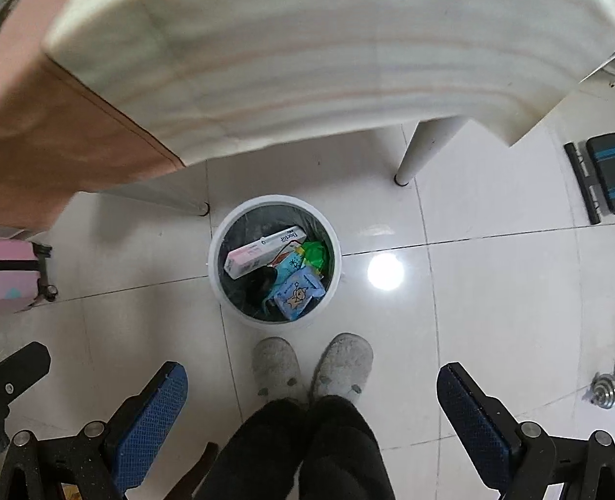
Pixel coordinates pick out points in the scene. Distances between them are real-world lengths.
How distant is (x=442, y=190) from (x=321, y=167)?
1.104 feet

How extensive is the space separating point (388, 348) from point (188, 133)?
685 millimetres

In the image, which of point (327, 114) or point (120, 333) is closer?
point (327, 114)

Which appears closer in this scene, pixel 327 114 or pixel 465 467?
pixel 327 114

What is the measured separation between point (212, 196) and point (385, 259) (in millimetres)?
509

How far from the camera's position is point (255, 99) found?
257 mm

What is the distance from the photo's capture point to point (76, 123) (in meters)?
0.200

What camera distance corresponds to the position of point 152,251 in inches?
33.29

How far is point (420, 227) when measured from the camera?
75.7 centimetres

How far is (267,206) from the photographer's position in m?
0.560

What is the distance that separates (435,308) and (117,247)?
3.284 ft

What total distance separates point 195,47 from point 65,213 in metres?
1.170

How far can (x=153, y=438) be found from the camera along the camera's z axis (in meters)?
0.073

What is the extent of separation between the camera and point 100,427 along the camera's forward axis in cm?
6.0

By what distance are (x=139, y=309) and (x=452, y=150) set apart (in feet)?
3.483

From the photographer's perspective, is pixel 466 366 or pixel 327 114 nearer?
pixel 327 114

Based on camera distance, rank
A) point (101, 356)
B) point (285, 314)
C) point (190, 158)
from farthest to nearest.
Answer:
point (101, 356) > point (285, 314) > point (190, 158)

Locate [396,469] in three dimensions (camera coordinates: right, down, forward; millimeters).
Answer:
(270, 658, 703)

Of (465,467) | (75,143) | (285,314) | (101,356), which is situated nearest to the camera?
(75,143)

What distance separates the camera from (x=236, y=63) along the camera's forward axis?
0.202m

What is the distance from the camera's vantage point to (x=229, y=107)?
260mm

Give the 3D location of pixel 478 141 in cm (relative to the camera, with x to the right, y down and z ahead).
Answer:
(50.5, -33.6, 75.6)

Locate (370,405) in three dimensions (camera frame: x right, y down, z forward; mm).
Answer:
(172, 421, 732)
